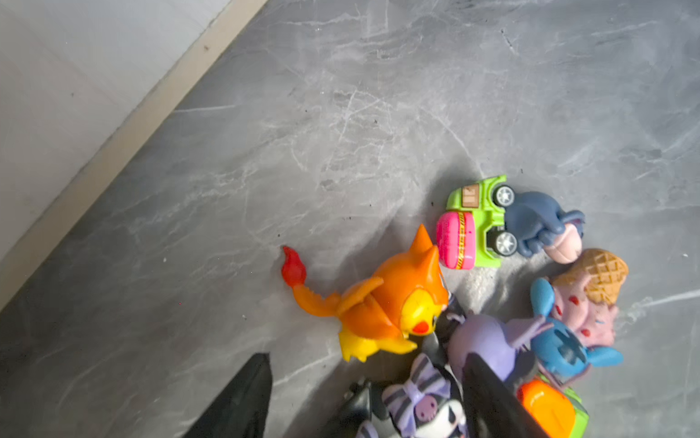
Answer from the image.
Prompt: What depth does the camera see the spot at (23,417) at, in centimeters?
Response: 17.2 cm.

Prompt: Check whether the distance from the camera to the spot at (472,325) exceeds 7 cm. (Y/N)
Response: Y.

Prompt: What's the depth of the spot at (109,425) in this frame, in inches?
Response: 6.8 in.

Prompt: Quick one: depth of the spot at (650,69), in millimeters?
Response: 193 mm.

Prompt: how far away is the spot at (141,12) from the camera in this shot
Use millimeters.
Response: 116 mm.

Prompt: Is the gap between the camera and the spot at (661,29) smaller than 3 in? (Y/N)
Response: N.

